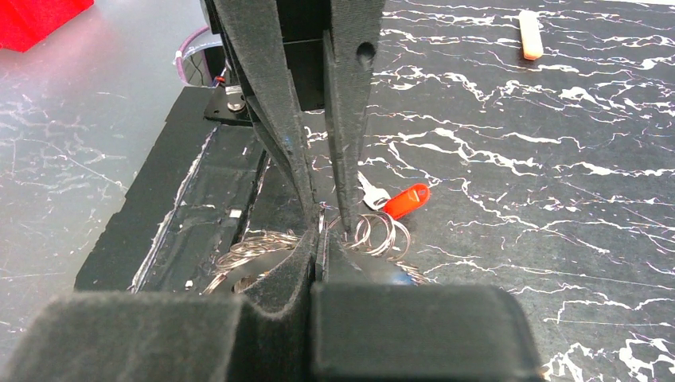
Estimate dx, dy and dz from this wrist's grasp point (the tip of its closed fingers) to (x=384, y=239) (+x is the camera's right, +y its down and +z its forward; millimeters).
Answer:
(49, 22, 162)

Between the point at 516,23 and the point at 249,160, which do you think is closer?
the point at 249,160

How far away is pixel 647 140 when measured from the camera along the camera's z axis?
38.5 centimetres

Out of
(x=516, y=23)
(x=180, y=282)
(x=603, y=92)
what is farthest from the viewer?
(x=516, y=23)

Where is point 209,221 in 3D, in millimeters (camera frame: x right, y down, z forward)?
(-119, 25, 320)

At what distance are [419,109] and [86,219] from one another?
0.36m

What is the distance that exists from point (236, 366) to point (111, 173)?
0.39 metres

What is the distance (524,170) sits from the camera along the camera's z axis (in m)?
0.36

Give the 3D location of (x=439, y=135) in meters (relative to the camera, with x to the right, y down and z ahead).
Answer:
(0.114, -0.066, 0.386)

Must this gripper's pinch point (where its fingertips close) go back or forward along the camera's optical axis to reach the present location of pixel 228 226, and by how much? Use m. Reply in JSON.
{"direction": "forward", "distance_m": 0.168}

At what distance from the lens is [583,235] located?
0.32 meters

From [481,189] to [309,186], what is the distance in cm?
24.8

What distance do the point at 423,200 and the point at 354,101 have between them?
0.18 metres

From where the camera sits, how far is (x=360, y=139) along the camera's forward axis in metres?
0.15

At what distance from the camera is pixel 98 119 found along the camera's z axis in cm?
39.6

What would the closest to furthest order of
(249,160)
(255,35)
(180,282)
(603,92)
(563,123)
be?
(255,35), (180,282), (249,160), (563,123), (603,92)

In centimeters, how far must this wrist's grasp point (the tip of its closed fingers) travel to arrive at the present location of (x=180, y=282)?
19.3

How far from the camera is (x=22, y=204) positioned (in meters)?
0.33

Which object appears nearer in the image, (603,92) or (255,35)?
(255,35)

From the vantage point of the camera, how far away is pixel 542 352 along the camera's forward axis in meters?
0.26

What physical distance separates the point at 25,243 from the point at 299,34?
32.6 centimetres

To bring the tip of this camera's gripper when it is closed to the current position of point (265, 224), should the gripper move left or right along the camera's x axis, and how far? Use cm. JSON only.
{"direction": "left", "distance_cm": 5.9}

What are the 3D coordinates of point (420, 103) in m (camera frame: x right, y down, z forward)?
(0.100, -0.111, 0.418)

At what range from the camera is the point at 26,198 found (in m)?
0.33

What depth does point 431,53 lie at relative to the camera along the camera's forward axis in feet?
1.56

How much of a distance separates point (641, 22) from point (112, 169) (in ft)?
2.50
